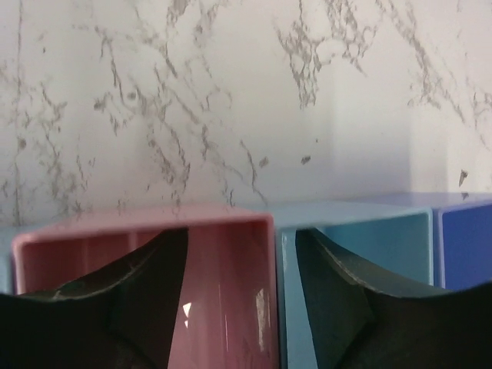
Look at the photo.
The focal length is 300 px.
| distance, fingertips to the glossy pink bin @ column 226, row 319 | 0.06 metres |
